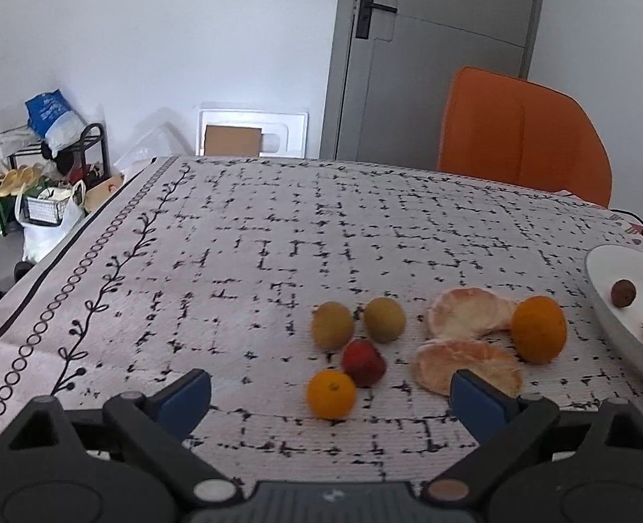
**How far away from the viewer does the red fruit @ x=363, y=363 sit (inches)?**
The distance between the lens and the red fruit @ x=363, y=363 is 7.8 inches.

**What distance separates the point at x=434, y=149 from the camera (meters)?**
Measured from the camera, the point at x=434, y=149 is 1.664 meters away.

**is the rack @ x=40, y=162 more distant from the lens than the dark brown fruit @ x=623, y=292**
Yes

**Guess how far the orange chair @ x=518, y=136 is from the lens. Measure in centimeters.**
The distance between the lens and the orange chair @ x=518, y=136 is 74.8 centimeters.

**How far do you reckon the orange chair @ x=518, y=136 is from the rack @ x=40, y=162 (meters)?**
Straight-line distance, the orange chair @ x=518, y=136 to the rack @ x=40, y=162: 1.814 meters.

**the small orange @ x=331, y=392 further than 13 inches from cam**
No

